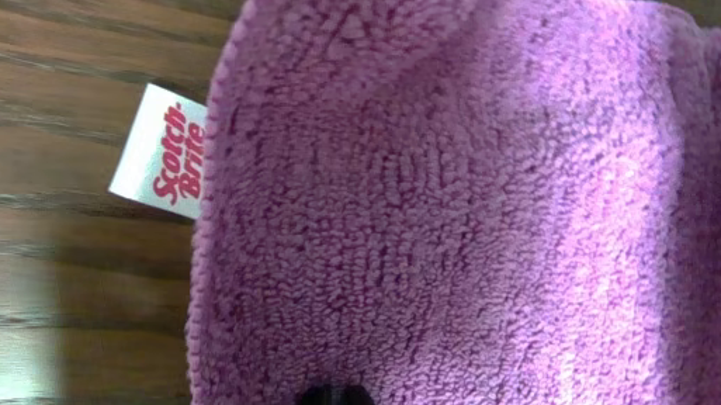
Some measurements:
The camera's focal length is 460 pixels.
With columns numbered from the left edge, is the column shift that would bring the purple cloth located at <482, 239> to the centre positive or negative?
Negative

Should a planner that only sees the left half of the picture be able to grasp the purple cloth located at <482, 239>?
No

